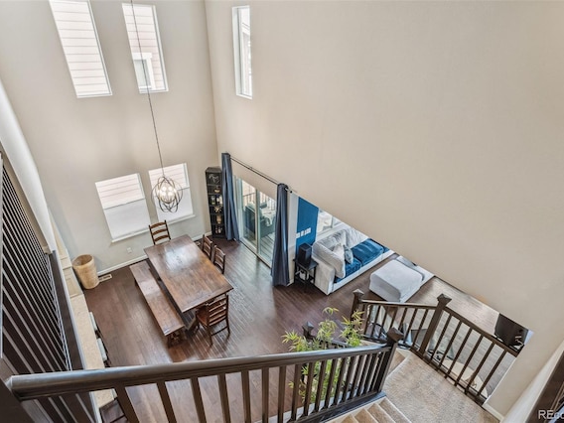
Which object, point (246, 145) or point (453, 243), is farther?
point (246, 145)

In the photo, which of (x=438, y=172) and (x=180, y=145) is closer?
(x=438, y=172)

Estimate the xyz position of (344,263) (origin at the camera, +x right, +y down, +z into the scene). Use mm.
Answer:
(1242, 1041, 6074)

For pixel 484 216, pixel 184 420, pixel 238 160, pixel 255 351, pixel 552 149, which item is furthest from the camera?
pixel 238 160

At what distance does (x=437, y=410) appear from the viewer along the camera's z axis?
10.2 ft

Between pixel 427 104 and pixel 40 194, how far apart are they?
488 centimetres

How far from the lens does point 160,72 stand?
217 inches

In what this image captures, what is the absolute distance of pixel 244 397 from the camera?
1.48 meters

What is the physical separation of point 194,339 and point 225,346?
1.82 feet

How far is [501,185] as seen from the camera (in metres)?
2.63

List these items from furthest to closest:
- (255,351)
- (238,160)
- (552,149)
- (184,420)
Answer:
(238,160) > (255,351) > (184,420) > (552,149)

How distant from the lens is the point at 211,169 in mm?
6770

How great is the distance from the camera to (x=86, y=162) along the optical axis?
5288mm

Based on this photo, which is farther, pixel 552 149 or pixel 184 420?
pixel 184 420

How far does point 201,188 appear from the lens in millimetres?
6972

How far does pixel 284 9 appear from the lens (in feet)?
13.3

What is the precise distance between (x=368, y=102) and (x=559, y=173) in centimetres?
185

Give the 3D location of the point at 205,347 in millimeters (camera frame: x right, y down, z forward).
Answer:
(-1254, 2212, 4986)

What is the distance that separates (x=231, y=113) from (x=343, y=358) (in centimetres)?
492

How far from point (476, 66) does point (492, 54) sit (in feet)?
0.43

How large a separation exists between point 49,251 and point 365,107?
3.55 meters

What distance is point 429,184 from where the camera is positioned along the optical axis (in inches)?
124

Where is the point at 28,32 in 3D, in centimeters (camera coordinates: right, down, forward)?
(-346, -245, 419)
